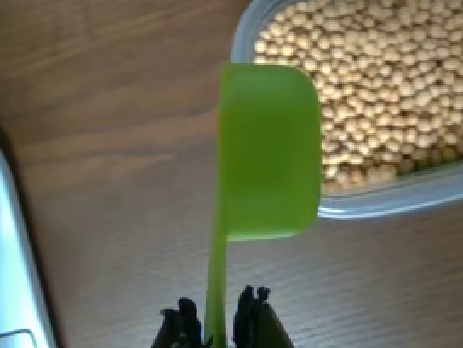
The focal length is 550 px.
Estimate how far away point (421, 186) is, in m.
0.248
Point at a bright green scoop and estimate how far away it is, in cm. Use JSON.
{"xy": [268, 111], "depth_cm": 11.2}
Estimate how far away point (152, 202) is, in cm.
33.9
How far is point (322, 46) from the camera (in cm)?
26.6
